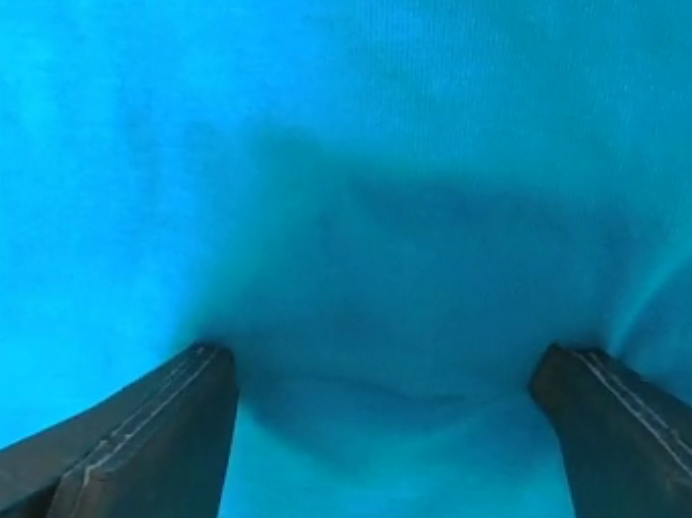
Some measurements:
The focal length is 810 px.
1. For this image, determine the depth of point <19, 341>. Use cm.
16.4 cm
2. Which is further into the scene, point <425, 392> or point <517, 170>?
Point <425, 392>
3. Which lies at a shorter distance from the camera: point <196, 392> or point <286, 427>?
Point <196, 392>
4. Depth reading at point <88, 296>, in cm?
15.3 cm
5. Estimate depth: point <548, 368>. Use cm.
14.4 cm
